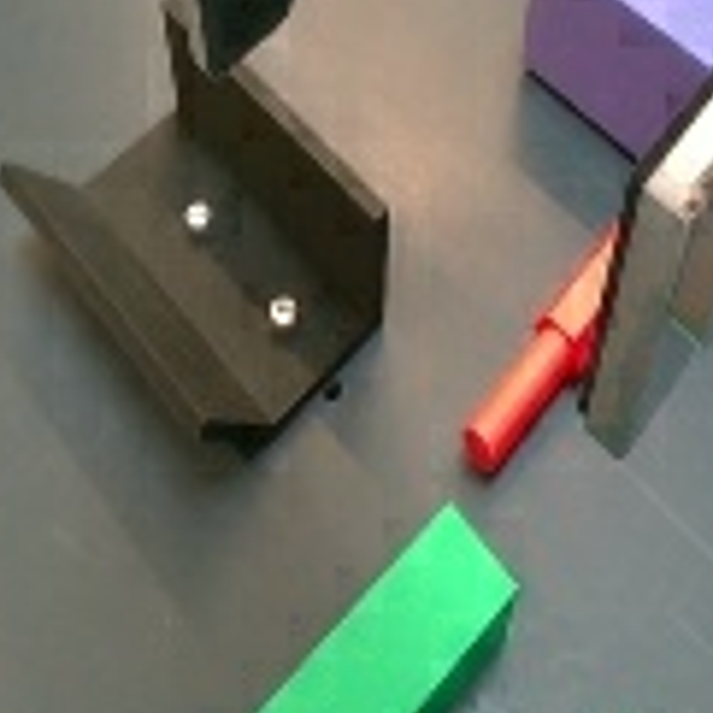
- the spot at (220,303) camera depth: 35.1 cm
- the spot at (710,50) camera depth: 34.1 cm
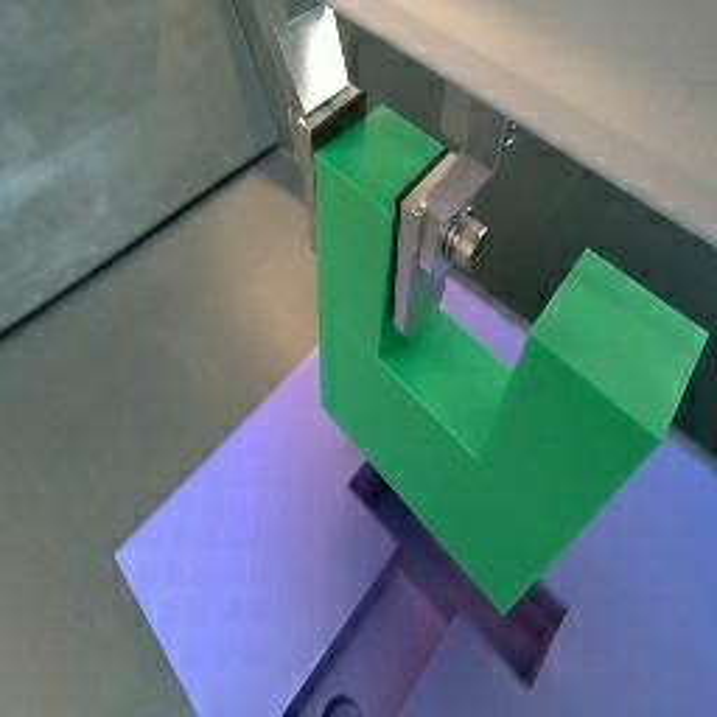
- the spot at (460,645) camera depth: 18.6 cm
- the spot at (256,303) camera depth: 36.7 cm
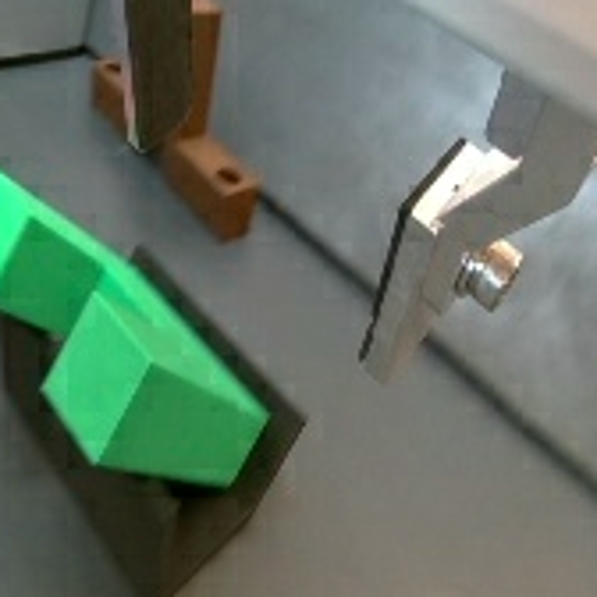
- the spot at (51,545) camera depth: 21.4 cm
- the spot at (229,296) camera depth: 35.4 cm
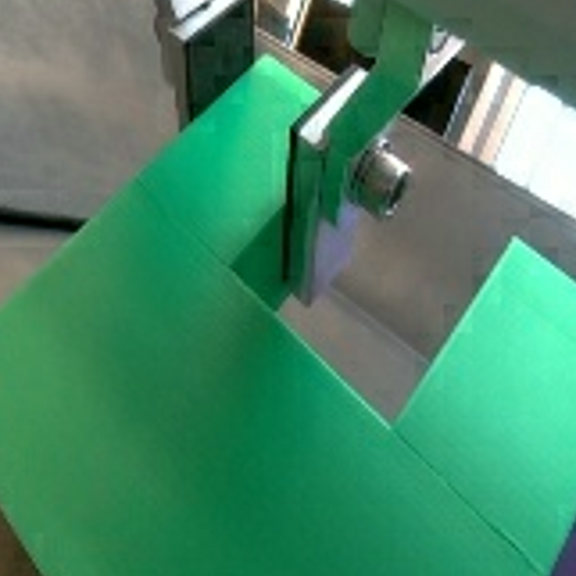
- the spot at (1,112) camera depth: 30.6 cm
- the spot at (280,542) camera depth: 8.9 cm
